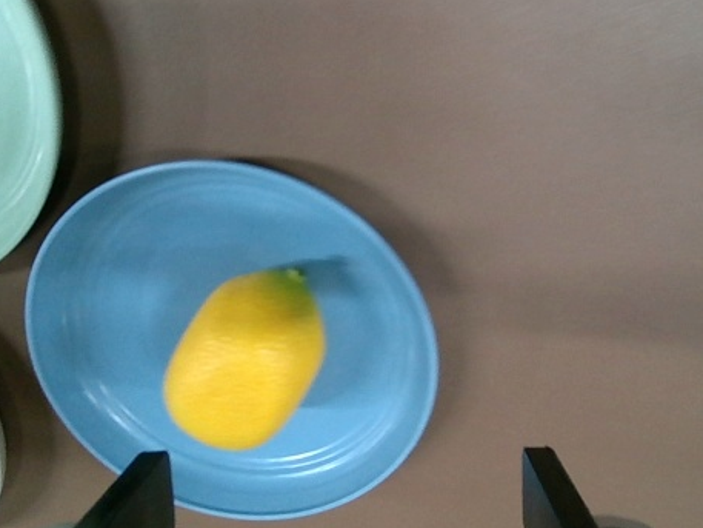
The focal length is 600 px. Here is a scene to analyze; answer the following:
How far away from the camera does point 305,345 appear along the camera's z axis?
25.8 centimetres

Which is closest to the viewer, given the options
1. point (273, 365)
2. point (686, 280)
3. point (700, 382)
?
point (273, 365)

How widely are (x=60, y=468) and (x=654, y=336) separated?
0.343 meters

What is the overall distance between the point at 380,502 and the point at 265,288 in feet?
0.549

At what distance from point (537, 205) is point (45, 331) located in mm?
240

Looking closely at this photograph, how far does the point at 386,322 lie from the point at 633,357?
0.125 metres

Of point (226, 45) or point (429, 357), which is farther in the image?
point (429, 357)

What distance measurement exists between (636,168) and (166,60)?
21.0 centimetres

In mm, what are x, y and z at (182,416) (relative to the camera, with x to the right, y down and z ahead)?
(-71, 64, 257)

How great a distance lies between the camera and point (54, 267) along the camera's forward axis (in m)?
0.278

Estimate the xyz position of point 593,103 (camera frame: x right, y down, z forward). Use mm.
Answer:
(102, -68, 242)

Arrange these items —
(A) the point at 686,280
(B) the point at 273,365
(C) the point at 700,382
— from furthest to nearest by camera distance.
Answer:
(C) the point at 700,382 → (A) the point at 686,280 → (B) the point at 273,365

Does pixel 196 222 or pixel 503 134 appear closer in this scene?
pixel 503 134

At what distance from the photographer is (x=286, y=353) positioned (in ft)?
0.821

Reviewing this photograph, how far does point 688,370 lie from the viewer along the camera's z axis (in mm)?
288

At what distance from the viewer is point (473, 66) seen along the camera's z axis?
0.243 meters

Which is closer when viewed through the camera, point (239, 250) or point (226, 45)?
point (226, 45)

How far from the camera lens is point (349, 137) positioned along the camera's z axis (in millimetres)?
263

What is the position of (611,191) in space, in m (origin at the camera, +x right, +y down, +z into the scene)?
(0.116, -0.032, 0.257)

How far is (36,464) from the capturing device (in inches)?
14.53

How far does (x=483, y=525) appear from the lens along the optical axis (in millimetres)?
347

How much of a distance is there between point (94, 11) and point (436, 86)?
0.487ft

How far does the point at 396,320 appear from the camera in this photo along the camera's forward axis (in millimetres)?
282
